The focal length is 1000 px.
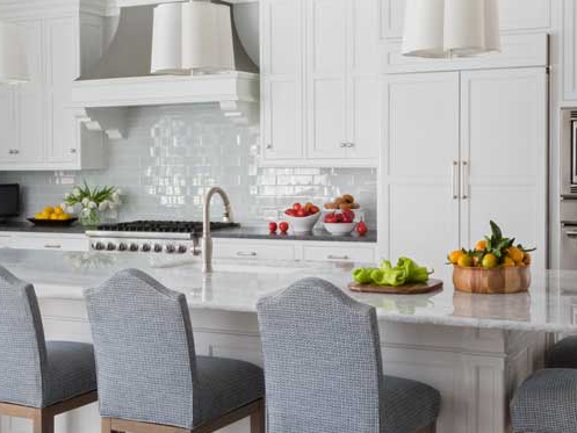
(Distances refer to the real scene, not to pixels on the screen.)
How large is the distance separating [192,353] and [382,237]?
2710mm

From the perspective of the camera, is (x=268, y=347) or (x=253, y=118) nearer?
(x=268, y=347)

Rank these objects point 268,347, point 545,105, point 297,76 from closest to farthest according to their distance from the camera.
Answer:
point 268,347 → point 545,105 → point 297,76

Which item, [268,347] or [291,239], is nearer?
[268,347]

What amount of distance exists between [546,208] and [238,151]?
8.23 ft

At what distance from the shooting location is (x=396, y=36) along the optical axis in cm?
565

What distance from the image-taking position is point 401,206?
5.66 m

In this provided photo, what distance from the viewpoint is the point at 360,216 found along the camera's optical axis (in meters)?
6.54

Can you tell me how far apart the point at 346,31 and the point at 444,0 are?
2907 millimetres

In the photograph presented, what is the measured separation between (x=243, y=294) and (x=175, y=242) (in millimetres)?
3036

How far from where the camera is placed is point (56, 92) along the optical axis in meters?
7.23

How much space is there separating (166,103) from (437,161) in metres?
2.20

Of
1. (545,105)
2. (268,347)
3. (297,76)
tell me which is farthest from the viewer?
(297,76)

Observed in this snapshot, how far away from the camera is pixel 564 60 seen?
17.2ft

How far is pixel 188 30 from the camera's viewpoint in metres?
3.87

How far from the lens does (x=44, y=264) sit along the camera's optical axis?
169 inches

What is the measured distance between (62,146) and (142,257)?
108 inches

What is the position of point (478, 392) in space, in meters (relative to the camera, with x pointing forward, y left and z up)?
(3.30, -0.63, -0.58)

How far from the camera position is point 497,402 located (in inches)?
129

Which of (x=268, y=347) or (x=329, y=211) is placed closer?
(x=268, y=347)

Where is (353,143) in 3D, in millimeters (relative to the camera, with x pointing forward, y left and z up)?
(6176, -405, 454)

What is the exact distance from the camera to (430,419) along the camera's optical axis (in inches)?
125

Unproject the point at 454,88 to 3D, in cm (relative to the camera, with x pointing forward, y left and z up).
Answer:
(545, -91, 70)
